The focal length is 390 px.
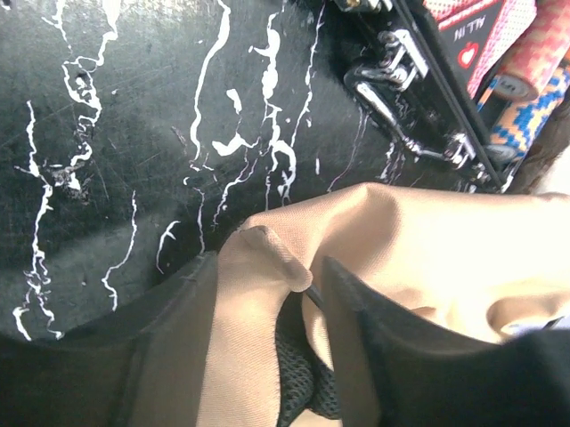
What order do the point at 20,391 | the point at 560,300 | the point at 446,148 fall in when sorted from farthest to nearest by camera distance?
the point at 560,300 > the point at 446,148 > the point at 20,391

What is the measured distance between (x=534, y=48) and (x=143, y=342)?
11.14 inches

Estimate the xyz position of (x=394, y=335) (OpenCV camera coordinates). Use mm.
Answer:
(20, 23, 72)

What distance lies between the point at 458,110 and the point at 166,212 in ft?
0.527

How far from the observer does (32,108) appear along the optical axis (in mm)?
121

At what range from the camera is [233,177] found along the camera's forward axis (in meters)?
0.184

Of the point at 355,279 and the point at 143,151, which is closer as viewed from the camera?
the point at 355,279

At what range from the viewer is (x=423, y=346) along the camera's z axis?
64mm

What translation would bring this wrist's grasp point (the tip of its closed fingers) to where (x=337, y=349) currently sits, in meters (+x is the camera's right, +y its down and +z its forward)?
(0.021, 0.019, -0.040)

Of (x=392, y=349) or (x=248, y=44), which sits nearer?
(x=392, y=349)

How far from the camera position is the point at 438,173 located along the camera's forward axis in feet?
1.038

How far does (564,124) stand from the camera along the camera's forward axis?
352 mm

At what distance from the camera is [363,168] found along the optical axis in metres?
0.249

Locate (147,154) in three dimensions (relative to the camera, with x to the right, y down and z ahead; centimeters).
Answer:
(-5.5, -2.4, 15.2)

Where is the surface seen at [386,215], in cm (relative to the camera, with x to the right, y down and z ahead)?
(4.8, 0.1, 18.3)

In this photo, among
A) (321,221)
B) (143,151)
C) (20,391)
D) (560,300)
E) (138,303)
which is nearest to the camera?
(20,391)

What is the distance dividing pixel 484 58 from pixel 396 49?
0.320ft

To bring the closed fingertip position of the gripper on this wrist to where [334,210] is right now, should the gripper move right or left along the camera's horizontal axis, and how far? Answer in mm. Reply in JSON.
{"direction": "right", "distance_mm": 29}

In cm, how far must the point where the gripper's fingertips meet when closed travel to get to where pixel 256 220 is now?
2.5

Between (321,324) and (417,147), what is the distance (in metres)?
0.138

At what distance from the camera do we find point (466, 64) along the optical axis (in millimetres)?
227

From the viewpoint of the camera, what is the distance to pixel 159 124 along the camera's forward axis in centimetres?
15.0

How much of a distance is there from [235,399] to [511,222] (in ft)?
0.626

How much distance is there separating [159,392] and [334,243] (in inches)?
4.91

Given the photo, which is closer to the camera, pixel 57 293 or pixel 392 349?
pixel 392 349

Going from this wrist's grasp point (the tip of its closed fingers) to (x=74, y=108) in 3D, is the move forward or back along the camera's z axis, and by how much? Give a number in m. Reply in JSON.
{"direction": "back", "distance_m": 0.021}

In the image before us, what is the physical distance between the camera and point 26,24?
0.365ft
